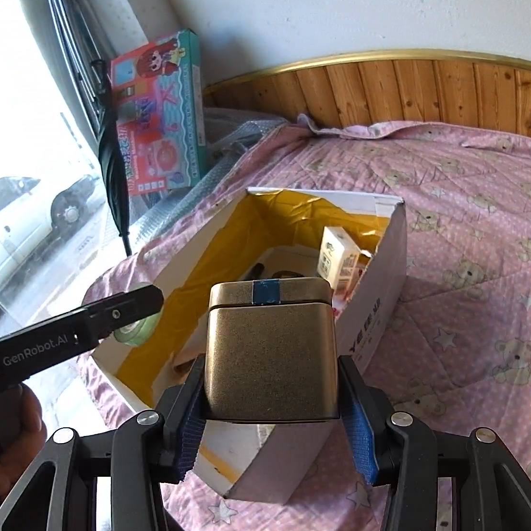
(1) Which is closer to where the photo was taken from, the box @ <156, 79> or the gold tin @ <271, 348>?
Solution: the gold tin
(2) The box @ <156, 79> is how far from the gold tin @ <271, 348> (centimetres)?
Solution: approx. 88.3 centimetres
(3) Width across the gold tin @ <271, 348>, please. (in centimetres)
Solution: approx. 4.5 centimetres
